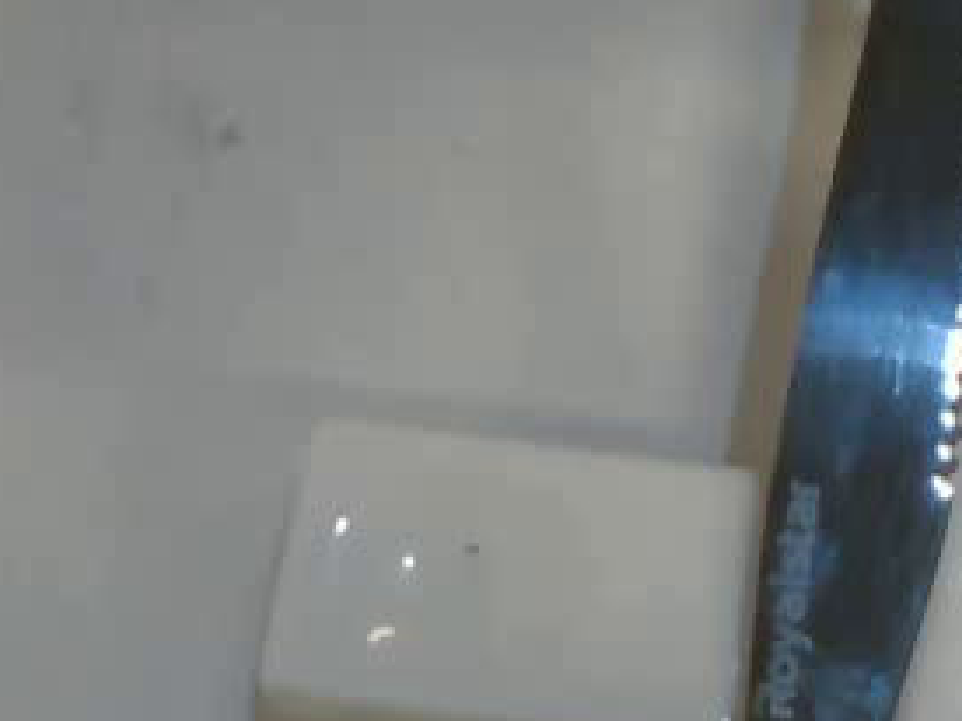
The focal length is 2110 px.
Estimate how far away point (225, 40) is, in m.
0.252
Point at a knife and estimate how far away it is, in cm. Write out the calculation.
Position in the image: (865, 558)
Edges: (761, 569), (928, 592)
Size in pixels = sqrt((928 - 761)^2 + (592 - 569)^2) = 169 px
Real size: about 1.6 cm
Distance from the camera = focal length * real size / size in pixels = 2110 * 1.6 / 169 = 20.0 cm
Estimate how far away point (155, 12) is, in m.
0.254
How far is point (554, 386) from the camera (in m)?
0.237
